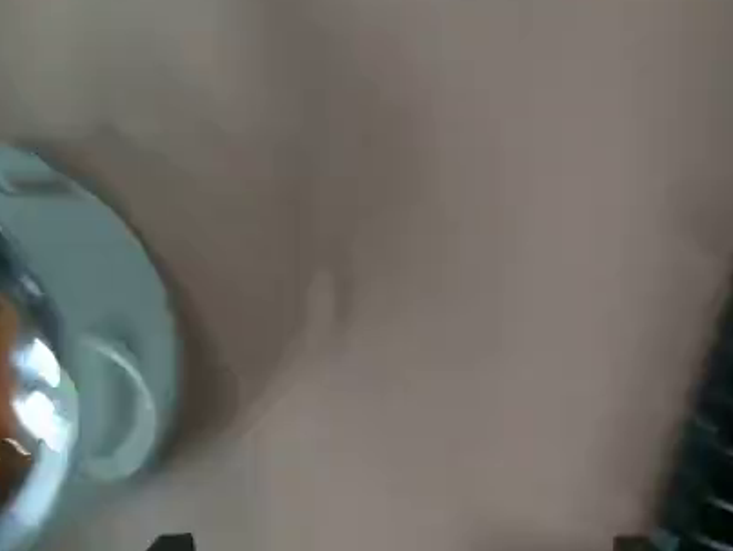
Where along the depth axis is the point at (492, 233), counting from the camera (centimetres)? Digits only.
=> 46
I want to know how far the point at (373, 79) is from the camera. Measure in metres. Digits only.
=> 0.47
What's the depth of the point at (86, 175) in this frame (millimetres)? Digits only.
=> 509
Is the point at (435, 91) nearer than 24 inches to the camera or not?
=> yes
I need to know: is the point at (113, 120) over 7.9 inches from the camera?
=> yes
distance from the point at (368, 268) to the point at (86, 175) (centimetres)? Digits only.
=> 21
